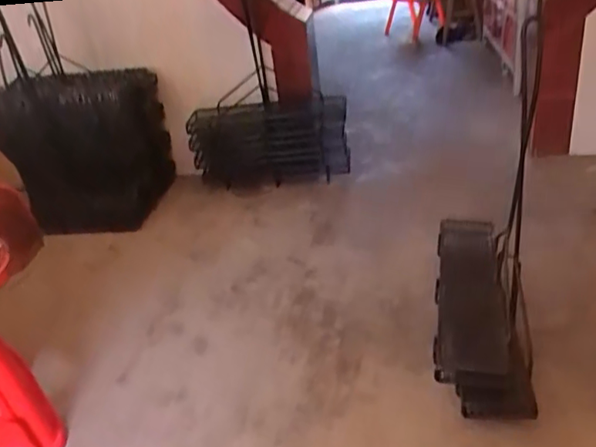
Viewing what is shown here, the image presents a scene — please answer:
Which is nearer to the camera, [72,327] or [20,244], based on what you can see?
[20,244]

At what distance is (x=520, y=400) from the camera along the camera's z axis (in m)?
1.178

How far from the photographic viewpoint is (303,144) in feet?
7.841

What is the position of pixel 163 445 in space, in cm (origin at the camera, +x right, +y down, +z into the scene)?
(-30.8, 51.1, 132.4)

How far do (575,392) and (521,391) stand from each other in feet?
0.555

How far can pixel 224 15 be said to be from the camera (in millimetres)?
2381

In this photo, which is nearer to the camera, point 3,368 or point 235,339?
point 3,368

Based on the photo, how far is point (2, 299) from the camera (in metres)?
1.824

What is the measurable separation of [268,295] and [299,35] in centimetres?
115.4

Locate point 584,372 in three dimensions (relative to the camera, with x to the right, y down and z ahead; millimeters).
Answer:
(630, 329, 1259)

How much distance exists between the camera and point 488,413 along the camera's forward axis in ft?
3.930

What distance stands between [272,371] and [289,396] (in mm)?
104

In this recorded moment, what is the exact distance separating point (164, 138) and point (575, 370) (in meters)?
1.956

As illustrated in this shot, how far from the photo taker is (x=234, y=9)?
2.461m

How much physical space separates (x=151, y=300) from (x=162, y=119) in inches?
37.47

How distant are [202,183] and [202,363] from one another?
4.480 ft

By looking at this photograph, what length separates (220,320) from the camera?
5.771 feet

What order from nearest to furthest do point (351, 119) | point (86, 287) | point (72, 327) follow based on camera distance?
point (72, 327) → point (86, 287) → point (351, 119)

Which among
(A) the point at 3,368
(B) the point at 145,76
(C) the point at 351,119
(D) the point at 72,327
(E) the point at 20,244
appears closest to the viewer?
(E) the point at 20,244

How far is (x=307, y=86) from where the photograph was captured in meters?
2.429

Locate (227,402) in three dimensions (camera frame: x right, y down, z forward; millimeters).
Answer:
(-172, 438, 1409)

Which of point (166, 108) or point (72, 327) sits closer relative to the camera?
point (72, 327)

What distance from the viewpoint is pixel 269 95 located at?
2.497m
